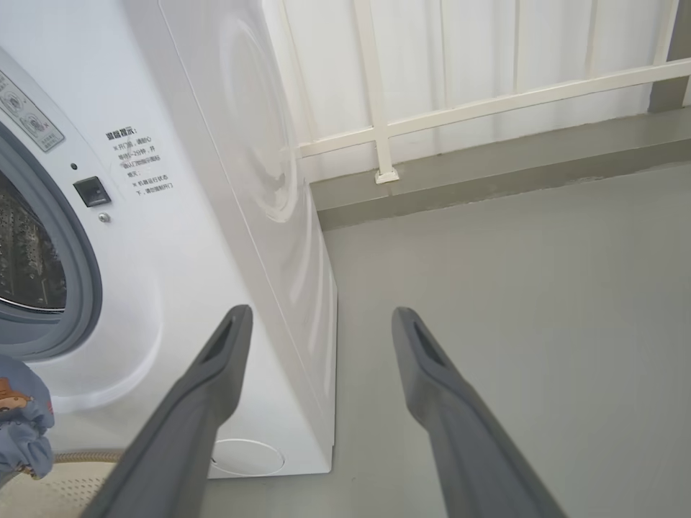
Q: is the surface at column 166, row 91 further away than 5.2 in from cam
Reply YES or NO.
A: YES.
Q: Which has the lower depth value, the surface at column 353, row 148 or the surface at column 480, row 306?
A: That's the surface at column 480, row 306.
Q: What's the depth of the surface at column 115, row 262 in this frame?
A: Approximately 11.7 in.
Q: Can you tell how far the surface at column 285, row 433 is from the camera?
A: 16.1 in.
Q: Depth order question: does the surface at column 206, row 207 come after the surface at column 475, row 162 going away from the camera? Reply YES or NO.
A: NO.
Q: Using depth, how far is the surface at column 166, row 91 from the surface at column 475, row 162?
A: They're about 37.8 in apart.
